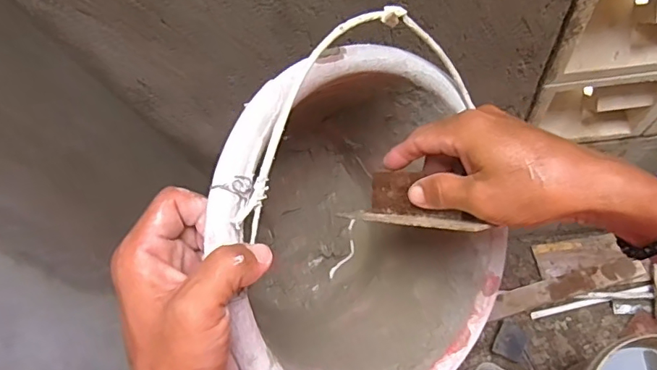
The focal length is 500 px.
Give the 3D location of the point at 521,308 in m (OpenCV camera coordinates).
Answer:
(0.482, 0.307, 1.215)

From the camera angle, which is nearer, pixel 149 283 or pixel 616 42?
pixel 149 283

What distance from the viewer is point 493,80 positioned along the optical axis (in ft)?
1.994

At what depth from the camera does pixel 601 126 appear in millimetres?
762

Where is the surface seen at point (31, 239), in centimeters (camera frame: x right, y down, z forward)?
(-28.0, 5.2, 49.9)

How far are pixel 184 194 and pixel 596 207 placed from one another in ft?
0.746

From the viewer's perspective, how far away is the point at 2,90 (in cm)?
46.5

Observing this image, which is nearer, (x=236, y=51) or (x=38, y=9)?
(x=38, y=9)

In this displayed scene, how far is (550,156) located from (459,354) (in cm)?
18.5

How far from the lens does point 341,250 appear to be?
49.3 cm

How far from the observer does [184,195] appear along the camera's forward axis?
0.909ft

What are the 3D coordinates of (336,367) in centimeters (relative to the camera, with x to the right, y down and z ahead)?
(0.7, 13.6, 37.2)

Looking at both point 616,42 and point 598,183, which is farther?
point 616,42

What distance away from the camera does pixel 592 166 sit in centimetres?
27.3

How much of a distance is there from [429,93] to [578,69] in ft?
1.051

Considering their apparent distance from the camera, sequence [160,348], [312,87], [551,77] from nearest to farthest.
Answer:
[160,348] → [312,87] → [551,77]

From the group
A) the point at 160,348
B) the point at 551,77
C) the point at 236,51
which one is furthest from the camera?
the point at 551,77

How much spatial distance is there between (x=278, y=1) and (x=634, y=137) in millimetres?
615

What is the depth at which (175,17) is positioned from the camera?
494 millimetres

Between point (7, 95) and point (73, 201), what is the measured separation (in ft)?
0.424

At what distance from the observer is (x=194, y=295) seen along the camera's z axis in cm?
24.3

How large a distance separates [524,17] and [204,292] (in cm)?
42.9

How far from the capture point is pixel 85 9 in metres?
0.479
